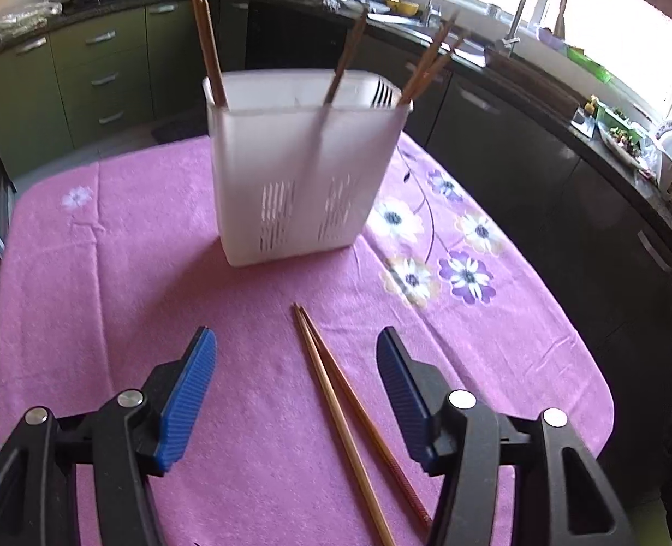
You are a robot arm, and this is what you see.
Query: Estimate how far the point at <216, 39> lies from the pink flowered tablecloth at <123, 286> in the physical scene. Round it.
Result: 1.72 meters
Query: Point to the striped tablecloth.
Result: Not in the image
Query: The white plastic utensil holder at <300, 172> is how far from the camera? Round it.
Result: 0.23 meters
